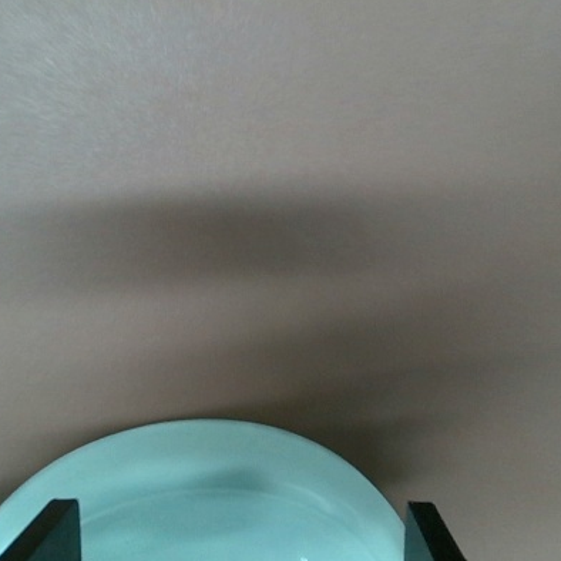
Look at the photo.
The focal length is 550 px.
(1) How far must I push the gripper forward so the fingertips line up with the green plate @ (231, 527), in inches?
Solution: Around 1.1 inches.
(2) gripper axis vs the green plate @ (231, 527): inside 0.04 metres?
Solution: Yes.
